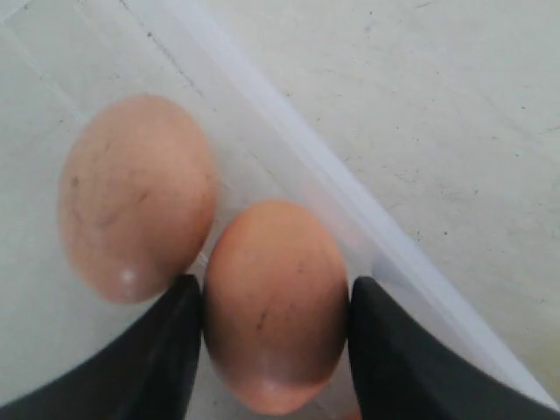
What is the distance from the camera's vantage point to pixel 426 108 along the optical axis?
0.538ft

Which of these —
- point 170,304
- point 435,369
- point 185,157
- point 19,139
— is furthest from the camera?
point 19,139

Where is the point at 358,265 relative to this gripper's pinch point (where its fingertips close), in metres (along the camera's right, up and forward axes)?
(0.029, 0.006, 0.035)

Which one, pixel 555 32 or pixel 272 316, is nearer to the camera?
pixel 272 316

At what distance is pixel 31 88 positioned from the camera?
15.8 cm

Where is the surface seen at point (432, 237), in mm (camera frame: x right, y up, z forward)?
(56, -16, 157)

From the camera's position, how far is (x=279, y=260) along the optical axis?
0.345 feet

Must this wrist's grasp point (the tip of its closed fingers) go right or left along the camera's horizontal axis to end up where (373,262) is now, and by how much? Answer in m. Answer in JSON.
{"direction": "right", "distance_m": 0.035}

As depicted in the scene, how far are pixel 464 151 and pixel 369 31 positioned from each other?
58 millimetres

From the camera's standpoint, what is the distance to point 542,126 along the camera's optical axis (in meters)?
0.16

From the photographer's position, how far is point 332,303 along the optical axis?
107 mm

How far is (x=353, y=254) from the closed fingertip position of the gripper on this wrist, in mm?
46

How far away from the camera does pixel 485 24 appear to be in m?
0.17

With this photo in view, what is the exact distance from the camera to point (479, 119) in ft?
0.54

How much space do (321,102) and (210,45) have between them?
4.7 centimetres

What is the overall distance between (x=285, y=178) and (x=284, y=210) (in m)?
0.04

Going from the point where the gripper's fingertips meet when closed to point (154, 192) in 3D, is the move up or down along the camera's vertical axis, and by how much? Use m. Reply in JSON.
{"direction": "up", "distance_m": 0.032}

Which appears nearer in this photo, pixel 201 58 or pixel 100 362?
pixel 100 362

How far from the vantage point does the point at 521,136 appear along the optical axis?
164 millimetres

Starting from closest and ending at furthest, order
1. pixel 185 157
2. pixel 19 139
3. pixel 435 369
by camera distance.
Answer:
1. pixel 435 369
2. pixel 185 157
3. pixel 19 139

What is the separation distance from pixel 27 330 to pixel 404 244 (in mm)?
134

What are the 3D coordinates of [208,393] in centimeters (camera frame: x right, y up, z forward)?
(-2.4, -6.7, 14.6)

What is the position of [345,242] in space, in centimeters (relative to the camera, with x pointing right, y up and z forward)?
(2.4, -1.8, 15.6)

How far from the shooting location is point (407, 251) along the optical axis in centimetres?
15.7

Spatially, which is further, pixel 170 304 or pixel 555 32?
pixel 555 32

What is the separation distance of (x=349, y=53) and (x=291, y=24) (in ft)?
0.08

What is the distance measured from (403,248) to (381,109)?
0.05m
